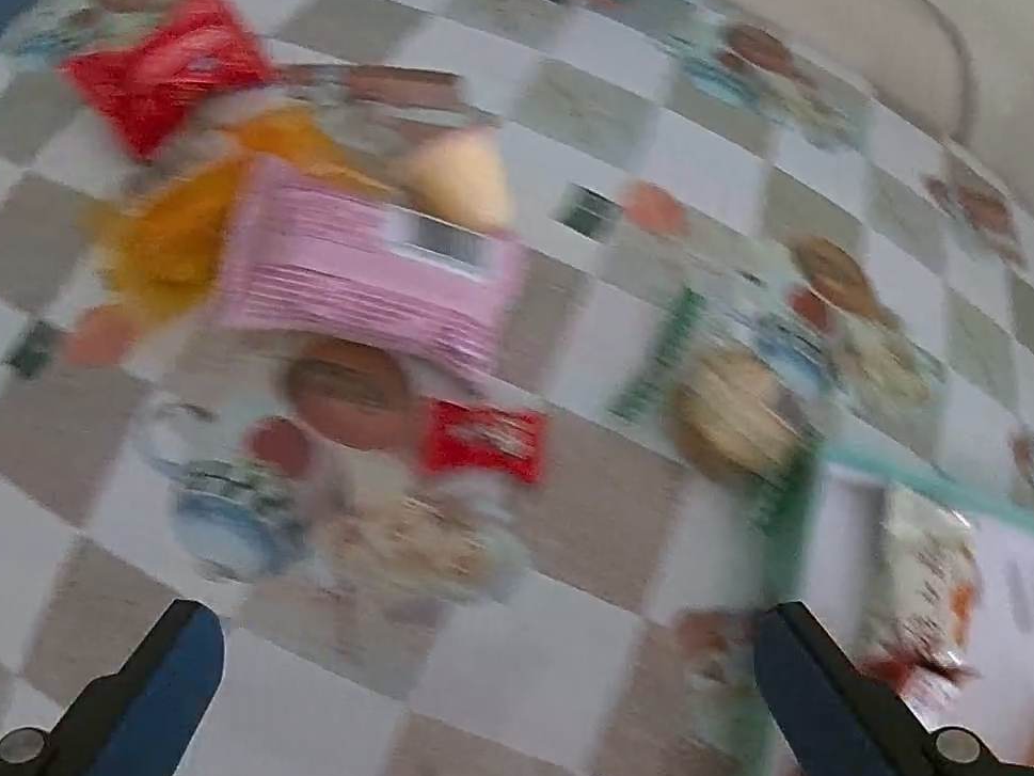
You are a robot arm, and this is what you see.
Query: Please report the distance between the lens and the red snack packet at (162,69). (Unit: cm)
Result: 22.5 cm.
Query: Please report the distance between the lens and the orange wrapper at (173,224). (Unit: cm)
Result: 20.0 cm.
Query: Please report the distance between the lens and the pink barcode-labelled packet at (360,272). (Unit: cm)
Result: 20.0 cm.
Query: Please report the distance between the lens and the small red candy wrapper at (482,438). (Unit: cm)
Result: 22.6 cm.
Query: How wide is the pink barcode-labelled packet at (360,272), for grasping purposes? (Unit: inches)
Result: 1.9 in.
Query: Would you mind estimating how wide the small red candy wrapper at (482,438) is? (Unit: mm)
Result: 25 mm.
